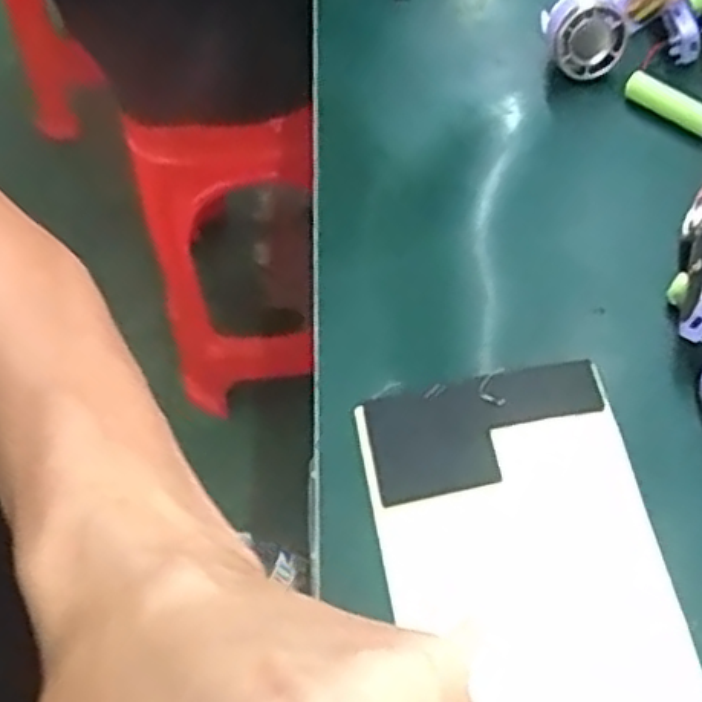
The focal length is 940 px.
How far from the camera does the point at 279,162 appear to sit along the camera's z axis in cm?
103.3

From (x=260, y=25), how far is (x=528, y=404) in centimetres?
49.6

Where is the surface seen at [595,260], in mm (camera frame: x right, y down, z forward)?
(120, -43, 458)

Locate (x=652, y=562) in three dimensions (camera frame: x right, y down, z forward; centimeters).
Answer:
(11.9, 8.4, 35.8)

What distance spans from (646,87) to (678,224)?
9.6cm

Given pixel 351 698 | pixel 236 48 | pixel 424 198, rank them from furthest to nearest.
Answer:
pixel 236 48
pixel 424 198
pixel 351 698

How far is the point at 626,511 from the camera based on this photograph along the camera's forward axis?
1.218 ft

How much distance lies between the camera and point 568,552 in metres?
0.364

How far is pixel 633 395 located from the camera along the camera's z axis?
0.422 metres

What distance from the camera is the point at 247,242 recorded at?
1.515 m

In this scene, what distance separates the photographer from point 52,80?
1.583 meters

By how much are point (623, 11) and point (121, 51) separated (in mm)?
522

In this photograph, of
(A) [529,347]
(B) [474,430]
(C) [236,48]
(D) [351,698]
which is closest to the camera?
(D) [351,698]

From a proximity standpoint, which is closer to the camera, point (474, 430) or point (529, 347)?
point (474, 430)

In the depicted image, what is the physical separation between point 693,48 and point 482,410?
0.852 feet

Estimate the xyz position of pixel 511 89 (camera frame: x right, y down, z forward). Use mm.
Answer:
(92, -146, 541)

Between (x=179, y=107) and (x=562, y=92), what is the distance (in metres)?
0.472

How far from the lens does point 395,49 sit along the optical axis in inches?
23.14

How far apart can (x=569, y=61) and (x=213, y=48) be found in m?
0.390

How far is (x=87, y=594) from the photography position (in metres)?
0.217

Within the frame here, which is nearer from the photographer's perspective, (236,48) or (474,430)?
(474,430)

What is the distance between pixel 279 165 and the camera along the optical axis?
103.6cm
